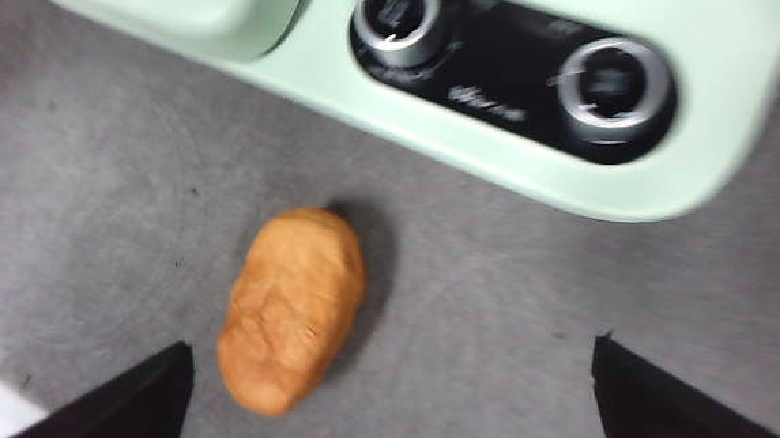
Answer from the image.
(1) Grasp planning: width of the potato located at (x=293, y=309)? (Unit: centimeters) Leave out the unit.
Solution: 6
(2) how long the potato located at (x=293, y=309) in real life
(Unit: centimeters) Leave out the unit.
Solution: 9
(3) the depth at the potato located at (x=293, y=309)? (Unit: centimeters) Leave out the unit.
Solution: 26
